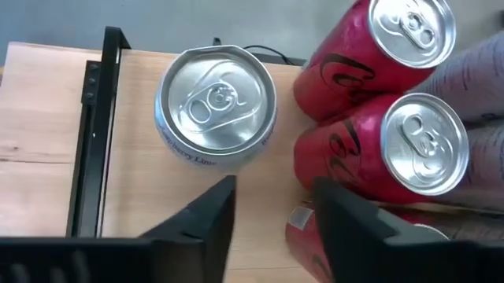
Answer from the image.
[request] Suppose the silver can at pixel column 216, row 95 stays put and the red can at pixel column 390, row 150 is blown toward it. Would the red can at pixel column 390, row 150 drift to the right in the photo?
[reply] no
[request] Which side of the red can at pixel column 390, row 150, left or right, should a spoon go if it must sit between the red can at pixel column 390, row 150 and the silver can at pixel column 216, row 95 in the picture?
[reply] left
